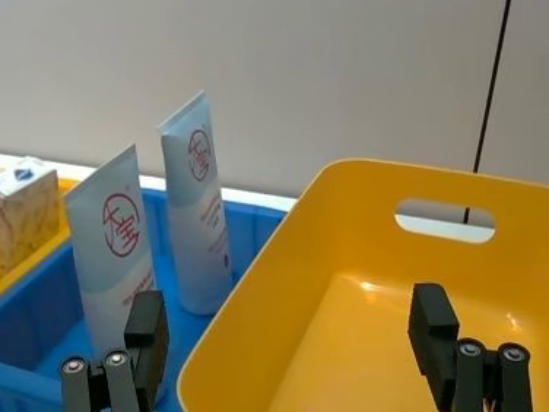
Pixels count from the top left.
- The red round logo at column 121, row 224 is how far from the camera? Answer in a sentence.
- The estimated depth of the red round logo at column 121, row 224 from the camera is 32.9cm.
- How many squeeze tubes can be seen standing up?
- Two
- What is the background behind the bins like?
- A plain pale grey wall or panel
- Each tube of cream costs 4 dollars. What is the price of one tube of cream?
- One tube of cream costs 4 dollars.
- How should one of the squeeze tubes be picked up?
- Grip it gently around the body so that the contents aren't squeezed out.
